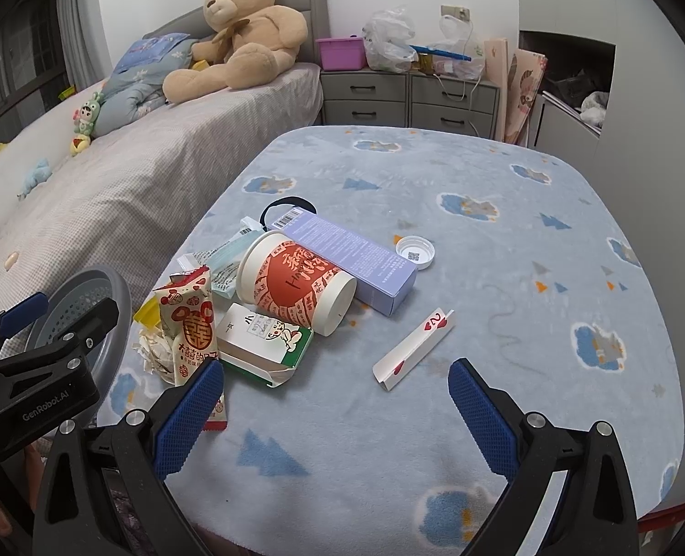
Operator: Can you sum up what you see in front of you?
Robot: A bedroom with a cloth-covered table holding a paper cup, small boxes and wrappers, next to a bed with a large teddy bear on it.
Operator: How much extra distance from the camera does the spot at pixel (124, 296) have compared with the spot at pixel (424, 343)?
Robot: around 0.048 m
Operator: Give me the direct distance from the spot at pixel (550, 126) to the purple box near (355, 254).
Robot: around 1.319 m
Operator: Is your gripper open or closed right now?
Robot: My gripper is open.
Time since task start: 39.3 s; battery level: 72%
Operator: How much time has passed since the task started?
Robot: 39.3 s
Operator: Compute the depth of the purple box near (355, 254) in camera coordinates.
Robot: around 0.250 m
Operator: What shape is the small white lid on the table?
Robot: Round, like a disc
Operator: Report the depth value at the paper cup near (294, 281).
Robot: around 0.206 m
